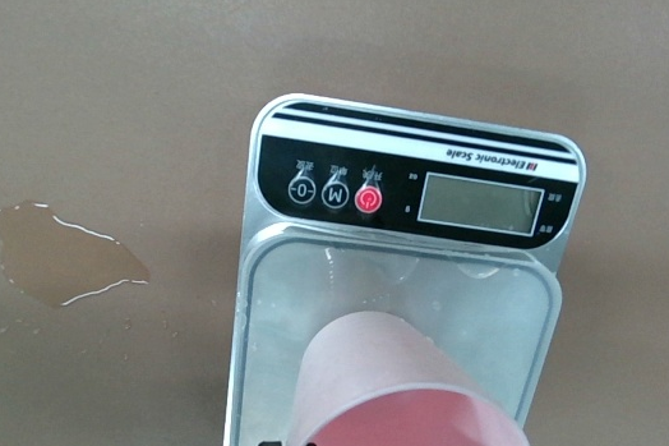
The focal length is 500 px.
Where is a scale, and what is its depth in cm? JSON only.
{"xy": [432, 220], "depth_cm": 21.8}
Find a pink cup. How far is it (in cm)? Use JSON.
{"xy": [406, 431], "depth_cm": 21.1}
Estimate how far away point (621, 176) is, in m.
0.235
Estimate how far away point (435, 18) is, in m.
0.208
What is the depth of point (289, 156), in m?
0.207
